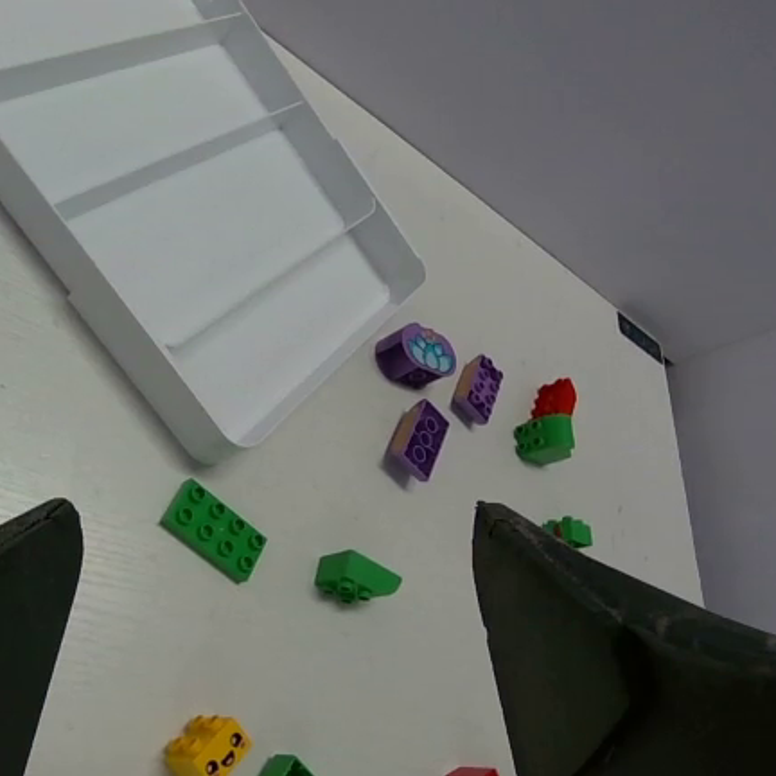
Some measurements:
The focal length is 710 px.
- If x runs from the photo's left edge rightward, is the green lego @ (198, 520)'s x minus the green brick @ (351, 575)'s x positive?
- no
- If the photo were rotated 90 degrees clockwise, would the green lego @ (198, 520) appear below or above the green brick @ (351, 575)?
- above
